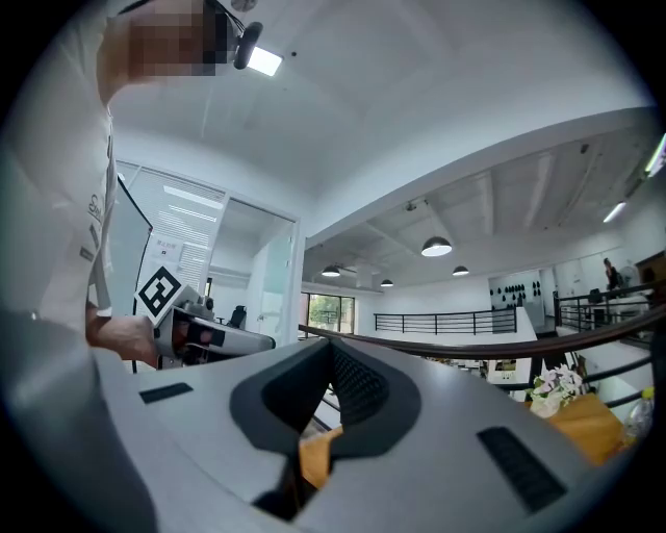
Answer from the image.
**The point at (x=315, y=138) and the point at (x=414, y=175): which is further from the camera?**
the point at (x=315, y=138)

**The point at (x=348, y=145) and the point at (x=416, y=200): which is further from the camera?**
the point at (x=416, y=200)

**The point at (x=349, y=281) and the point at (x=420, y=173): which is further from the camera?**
the point at (x=349, y=281)

